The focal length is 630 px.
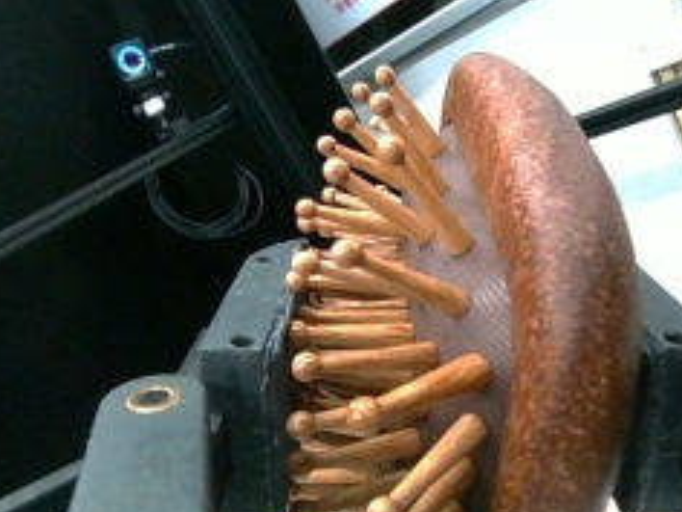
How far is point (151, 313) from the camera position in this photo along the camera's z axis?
1.335 metres

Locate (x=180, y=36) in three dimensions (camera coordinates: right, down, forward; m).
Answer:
(-0.354, -0.491, 1.418)

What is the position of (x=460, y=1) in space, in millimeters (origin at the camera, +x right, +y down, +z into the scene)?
(251, -528, 1280)

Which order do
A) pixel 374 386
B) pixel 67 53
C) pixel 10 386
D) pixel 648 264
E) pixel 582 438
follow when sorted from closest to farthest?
pixel 582 438 → pixel 374 386 → pixel 10 386 → pixel 67 53 → pixel 648 264

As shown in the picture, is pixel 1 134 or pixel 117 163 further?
pixel 117 163

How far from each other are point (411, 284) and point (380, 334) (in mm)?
10

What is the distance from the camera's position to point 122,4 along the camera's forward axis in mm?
1348

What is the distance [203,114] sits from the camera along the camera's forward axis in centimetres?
142.5

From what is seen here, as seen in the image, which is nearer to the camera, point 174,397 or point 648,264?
point 174,397

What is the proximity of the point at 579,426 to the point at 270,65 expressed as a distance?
55.68 inches

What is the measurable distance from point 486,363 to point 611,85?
4.252 ft

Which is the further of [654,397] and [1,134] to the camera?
[1,134]

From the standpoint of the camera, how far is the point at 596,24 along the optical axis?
1.175 metres

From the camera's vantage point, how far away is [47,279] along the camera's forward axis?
122.2 cm

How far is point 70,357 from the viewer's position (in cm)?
122.9

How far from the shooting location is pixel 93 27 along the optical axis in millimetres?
1315

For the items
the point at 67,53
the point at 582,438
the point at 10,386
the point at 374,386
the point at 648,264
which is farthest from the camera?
the point at 648,264

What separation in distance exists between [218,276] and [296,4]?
1.995ft

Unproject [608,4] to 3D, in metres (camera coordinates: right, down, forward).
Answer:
(0.507, -0.476, 1.148)

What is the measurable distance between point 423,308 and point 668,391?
0.120 feet

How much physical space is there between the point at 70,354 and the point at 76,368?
30 millimetres

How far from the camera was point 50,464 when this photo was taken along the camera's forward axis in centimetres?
118.4

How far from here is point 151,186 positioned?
1.361 meters
